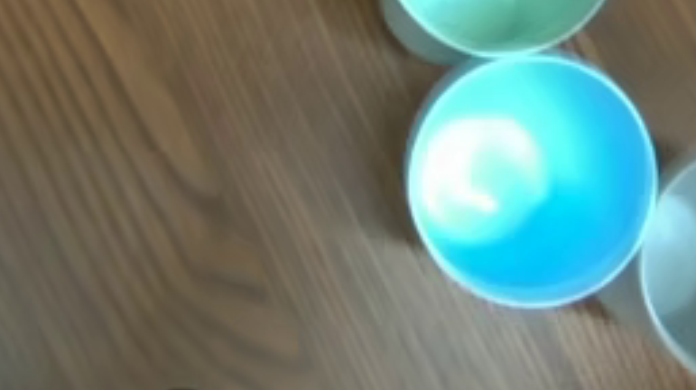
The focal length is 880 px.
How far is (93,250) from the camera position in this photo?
336mm

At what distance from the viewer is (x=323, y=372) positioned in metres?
0.342

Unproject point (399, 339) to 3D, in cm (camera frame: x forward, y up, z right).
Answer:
(34.5, -5.5, 2.0)

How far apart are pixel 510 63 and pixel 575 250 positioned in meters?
0.068

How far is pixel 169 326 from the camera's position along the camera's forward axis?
0.338 meters

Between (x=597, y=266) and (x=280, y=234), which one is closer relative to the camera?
(x=597, y=266)

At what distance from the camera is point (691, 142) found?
356 mm

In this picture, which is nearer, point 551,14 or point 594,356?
point 551,14

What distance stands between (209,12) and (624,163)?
0.547ft

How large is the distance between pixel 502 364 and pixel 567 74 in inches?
5.17

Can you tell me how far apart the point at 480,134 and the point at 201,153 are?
0.351 ft

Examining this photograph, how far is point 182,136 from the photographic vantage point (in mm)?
339

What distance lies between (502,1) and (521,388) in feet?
0.503

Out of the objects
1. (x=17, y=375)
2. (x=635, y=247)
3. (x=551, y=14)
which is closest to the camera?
(x=635, y=247)

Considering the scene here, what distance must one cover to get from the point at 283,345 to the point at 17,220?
0.358ft

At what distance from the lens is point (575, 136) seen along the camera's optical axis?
0.298m

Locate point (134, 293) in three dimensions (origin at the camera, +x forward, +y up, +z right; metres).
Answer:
(0.337, -0.036, -0.079)

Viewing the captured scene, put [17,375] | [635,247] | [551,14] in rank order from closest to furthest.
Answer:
1. [635,247]
2. [551,14]
3. [17,375]

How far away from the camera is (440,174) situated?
341mm

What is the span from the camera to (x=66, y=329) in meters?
0.334

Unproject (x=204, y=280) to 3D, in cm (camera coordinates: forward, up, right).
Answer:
(33.9, -3.2, -5.4)

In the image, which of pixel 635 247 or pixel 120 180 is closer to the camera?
pixel 635 247

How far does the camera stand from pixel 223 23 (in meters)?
0.341
